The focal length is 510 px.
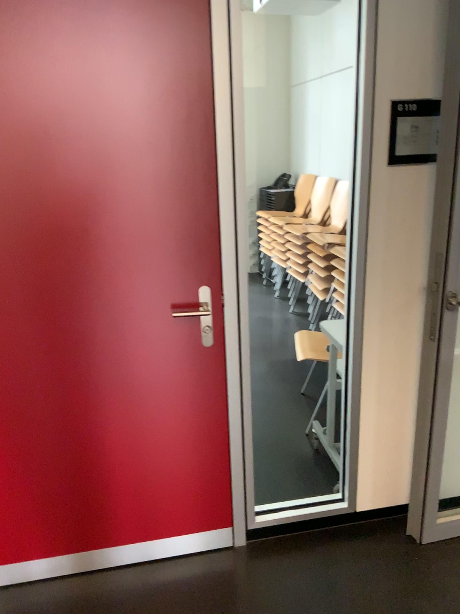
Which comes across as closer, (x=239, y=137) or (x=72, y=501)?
(x=239, y=137)

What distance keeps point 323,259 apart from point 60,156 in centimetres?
241

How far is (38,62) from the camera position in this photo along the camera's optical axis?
4.86 feet

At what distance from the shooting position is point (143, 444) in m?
1.91

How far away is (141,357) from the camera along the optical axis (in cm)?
181

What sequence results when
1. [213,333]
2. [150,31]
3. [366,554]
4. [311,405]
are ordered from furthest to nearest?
[311,405], [366,554], [213,333], [150,31]

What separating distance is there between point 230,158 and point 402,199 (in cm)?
64

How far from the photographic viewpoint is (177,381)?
6.12ft

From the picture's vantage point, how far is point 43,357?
68.4 inches

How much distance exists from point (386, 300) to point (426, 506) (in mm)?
854

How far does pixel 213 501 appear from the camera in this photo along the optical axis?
2055 mm

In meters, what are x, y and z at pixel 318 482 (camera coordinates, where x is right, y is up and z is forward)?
(0.43, -0.88, 2.47)

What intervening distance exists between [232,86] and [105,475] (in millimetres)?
1441

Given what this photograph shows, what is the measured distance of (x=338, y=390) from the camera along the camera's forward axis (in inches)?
85.8

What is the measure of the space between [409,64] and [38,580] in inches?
90.6

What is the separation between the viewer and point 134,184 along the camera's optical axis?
5.35 feet

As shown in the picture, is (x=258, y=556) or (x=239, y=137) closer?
(x=239, y=137)

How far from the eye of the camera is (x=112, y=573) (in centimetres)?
201

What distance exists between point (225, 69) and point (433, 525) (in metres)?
1.89

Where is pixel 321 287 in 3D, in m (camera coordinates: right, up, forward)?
(0.64, 0.09, 3.57)

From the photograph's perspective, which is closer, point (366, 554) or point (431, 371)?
point (431, 371)

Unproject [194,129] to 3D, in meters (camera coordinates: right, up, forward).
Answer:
(-0.11, 0.54, 1.63)

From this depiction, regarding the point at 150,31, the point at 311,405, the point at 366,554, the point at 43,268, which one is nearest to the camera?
the point at 150,31
